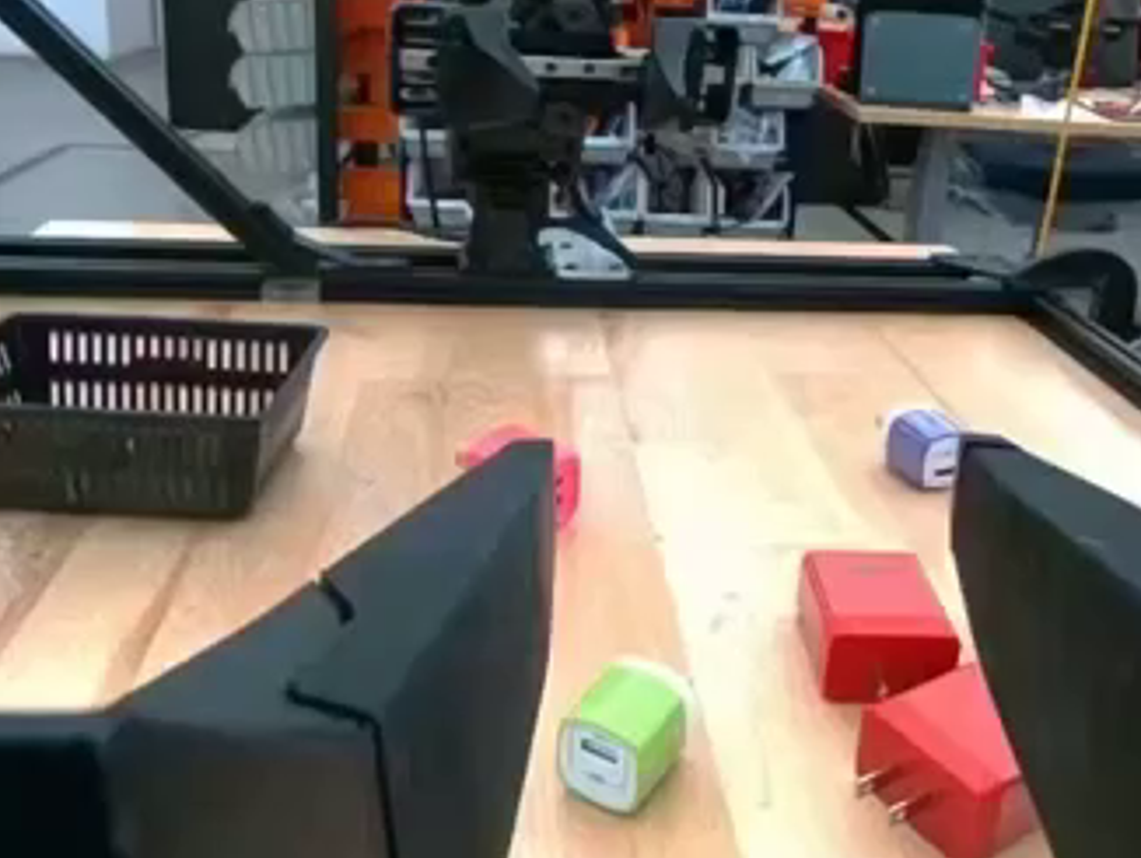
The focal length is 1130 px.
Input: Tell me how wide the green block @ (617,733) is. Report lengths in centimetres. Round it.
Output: It measures about 4 cm.
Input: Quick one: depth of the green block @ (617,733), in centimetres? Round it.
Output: Depth: 32 cm.
